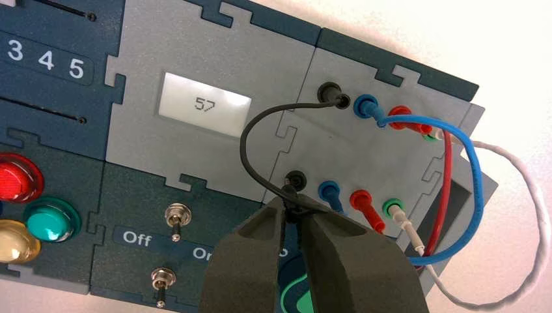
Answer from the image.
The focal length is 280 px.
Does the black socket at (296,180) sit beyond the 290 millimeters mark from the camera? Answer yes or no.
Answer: no
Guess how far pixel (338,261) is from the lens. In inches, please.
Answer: 3.0 inches
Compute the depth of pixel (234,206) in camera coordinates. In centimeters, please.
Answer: 18.0 centimeters
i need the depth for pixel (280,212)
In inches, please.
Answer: 4.3 inches
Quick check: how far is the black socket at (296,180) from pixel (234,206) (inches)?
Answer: 1.7 inches
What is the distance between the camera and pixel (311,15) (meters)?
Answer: 0.152 meters
